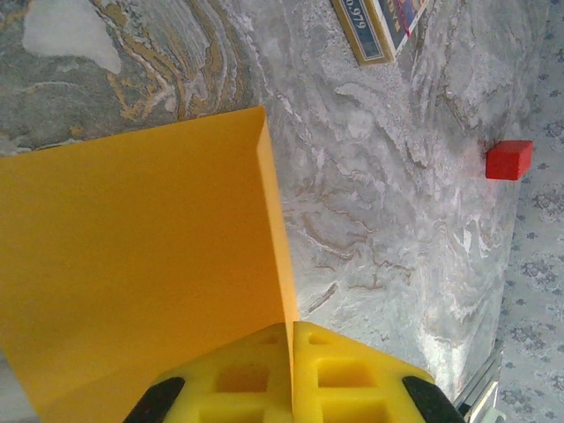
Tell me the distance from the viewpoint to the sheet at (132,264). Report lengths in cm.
It's roughly 10.0 centimetres from the lens.
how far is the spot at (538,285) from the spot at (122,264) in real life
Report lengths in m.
I'd say 0.675 metres.
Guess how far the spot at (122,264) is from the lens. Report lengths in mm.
Depth: 98 millimetres.
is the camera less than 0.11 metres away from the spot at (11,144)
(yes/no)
Yes
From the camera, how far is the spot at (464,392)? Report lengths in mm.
The depth is 440 millimetres.
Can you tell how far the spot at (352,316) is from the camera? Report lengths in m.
The spot at (352,316) sits about 0.205 metres away.
